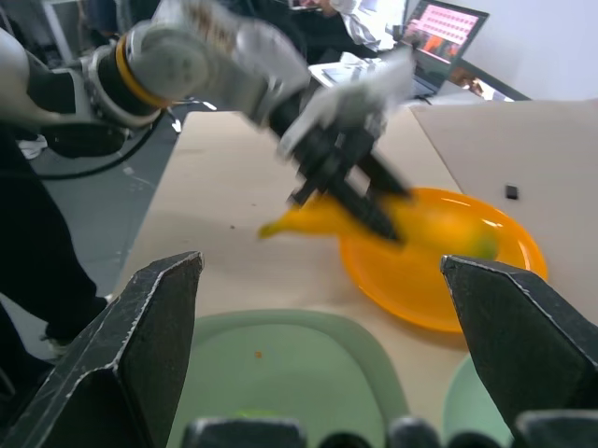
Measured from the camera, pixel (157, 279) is 2.9 inches away.
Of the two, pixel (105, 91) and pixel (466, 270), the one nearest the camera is pixel (466, 270).
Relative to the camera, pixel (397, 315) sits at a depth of 11.9 inches.
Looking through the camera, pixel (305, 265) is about 14.5 inches away.
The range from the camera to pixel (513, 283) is 2.9 inches.
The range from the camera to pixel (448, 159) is 20.5 inches.
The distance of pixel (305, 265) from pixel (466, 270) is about 11.2 inches.
